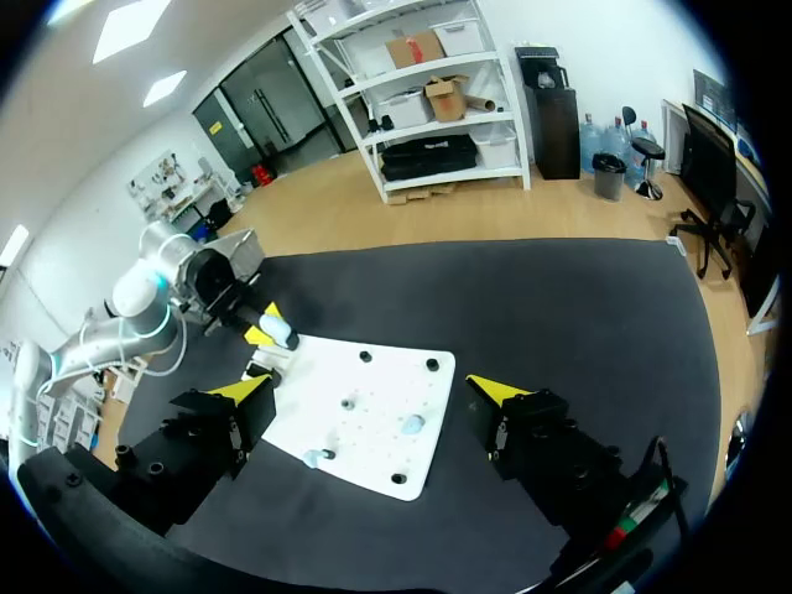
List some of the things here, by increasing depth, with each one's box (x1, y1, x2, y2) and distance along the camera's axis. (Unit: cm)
- white board: [252, 335, 455, 501], 25.5 cm
- cardboard box: [424, 75, 468, 123], 124.5 cm
- white metal shelf: [363, 109, 514, 146], 132.2 cm
- white plastic bin: [379, 87, 433, 129], 139.9 cm
- white plastic bin: [469, 124, 519, 170], 146.3 cm
- white metal shelf: [384, 165, 522, 192], 166.7 cm
- black bag: [381, 135, 478, 181], 177.3 cm
- black bag: [207, 199, 233, 231], 366.8 cm

